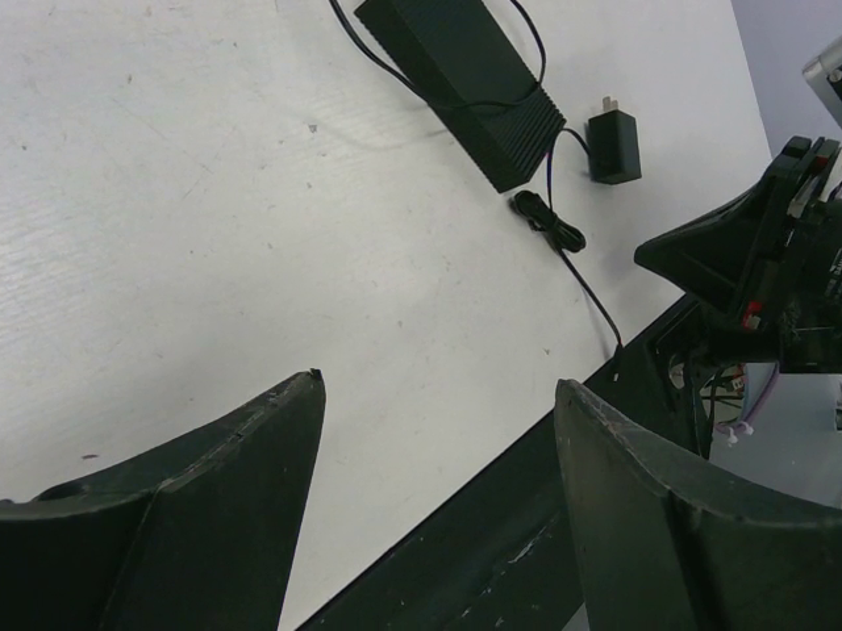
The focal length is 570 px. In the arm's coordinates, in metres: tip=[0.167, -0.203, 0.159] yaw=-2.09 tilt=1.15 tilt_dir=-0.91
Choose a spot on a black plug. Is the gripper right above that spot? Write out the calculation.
Black plug: pixel (612, 128)
Going straight down, the gripper lands at: (237, 388)
Error right in the image ~ 0.259 m
Error up in the image ~ 0.198 m
Image right, in the arm's axes = (cos(yaw), sin(yaw)) = (cos(-2.09), sin(-2.09)) = (-0.496, -0.868)
Image up, in the arm's axes = (-sin(yaw), cos(yaw)) = (0.868, -0.496)
Move = error right * image right + error up * image up = 0.259 * (-0.496, -0.868) + 0.198 * (0.868, -0.496) = (0.043, -0.323) m
Target = tip + move = (0.167, -0.203) + (0.043, -0.323) = (0.210, -0.526) m
Length of the move = sqrt(0.043**2 + (-0.323)**2) = 0.326 m
Lined up (within 0.02 m)? 0.326 >= 0.02, so no
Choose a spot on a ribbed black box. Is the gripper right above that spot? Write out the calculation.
Ribbed black box: pixel (441, 38)
Going straight down, the gripper lands at: (237, 388)
Error right in the image ~ 0.092 m
Error up in the image ~ 0.199 m
Image right, in the arm's axes = (cos(yaw), sin(yaw)) = (cos(-2.09), sin(-2.09)) = (-0.496, -0.868)
Image up, in the arm's axes = (-sin(yaw), cos(yaw)) = (0.868, -0.496)
Move = error right * image right + error up * image up = 0.092 * (-0.496, -0.868) + 0.199 * (0.868, -0.496) = (0.127, -0.179) m
Target = tip + move = (0.167, -0.203) + (0.127, -0.179) = (0.294, -0.382) m
Length of the move = sqrt(0.127**2 + (-0.179)**2) = 0.219 m
Lined up (within 0.02 m)? 0.219 >= 0.02, so no
